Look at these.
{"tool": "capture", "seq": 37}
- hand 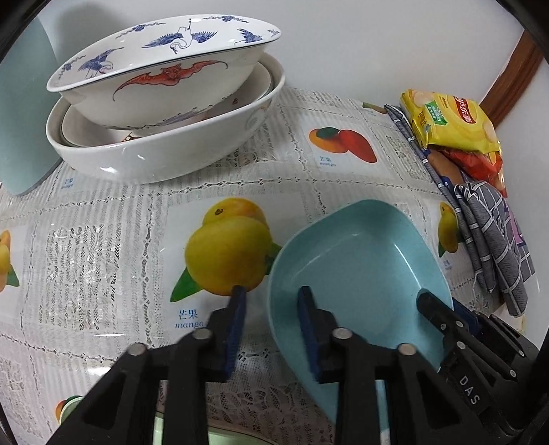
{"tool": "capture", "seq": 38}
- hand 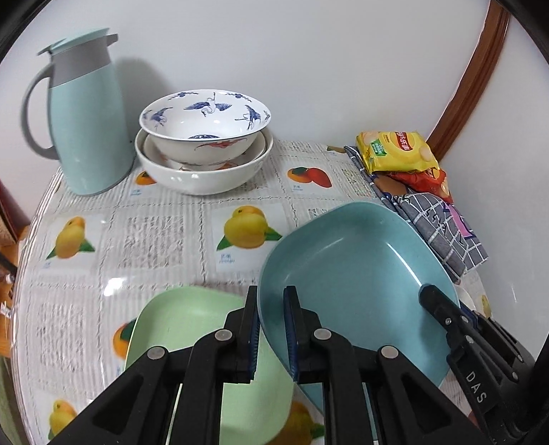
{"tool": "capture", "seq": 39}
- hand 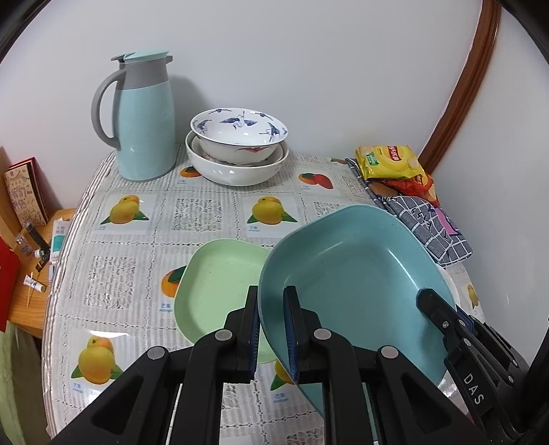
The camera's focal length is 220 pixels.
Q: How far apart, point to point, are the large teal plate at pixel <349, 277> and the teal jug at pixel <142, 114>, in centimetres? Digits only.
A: 36.4
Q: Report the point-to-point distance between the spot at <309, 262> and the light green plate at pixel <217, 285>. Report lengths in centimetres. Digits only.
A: 15.9
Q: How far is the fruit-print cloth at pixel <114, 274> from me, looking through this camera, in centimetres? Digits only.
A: 23.2
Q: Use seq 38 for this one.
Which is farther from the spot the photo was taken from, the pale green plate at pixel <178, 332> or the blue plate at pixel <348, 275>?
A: pale green plate
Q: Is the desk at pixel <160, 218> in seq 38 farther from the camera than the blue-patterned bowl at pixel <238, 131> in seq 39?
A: no
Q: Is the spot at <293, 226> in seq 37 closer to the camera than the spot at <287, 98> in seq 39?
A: yes
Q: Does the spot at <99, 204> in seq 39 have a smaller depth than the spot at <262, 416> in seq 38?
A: no
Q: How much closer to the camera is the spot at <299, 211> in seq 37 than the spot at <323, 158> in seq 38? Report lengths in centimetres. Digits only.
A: 27.3
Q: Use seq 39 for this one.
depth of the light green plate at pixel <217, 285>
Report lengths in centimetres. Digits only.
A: 25.8
